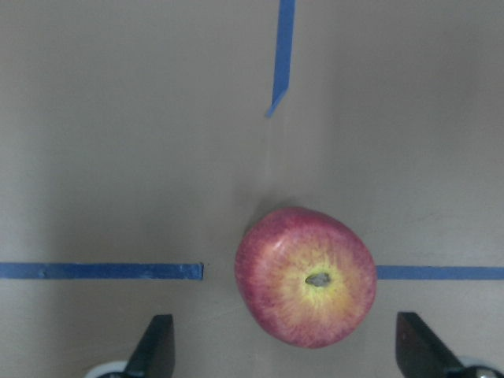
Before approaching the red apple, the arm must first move 0.6 in to the right and 0.4 in up.
